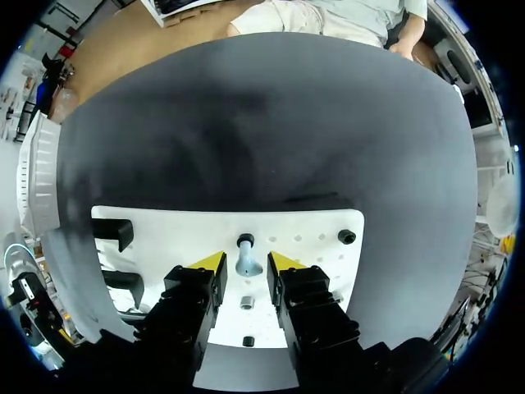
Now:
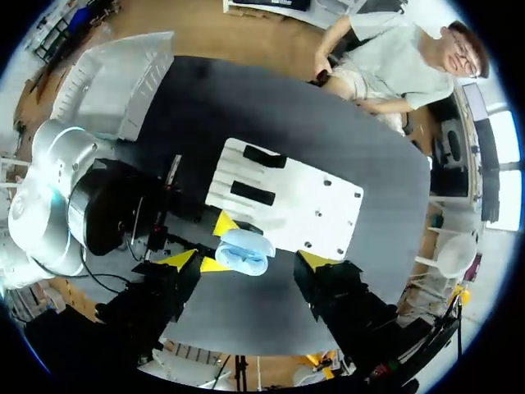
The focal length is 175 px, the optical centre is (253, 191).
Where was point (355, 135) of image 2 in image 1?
[303, 86]
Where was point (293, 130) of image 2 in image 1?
[153, 152]
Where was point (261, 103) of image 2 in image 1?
[112, 132]
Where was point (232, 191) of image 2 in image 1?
[107, 283]
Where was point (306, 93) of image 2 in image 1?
[172, 69]
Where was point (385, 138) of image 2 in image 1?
[379, 71]
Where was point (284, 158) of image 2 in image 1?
[117, 231]
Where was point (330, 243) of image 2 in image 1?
hidden
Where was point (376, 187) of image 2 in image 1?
[395, 187]
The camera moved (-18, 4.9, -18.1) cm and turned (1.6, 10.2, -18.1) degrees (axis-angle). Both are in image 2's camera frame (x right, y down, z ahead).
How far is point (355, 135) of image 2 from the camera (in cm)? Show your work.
In image 1: (303, 86)
Lens distortion: too large to triangulate
Estimated depth ~ 32.5 cm
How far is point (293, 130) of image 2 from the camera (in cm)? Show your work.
In image 1: (153, 152)
Lens distortion: too large to triangulate
Estimated depth ~ 31.0 cm
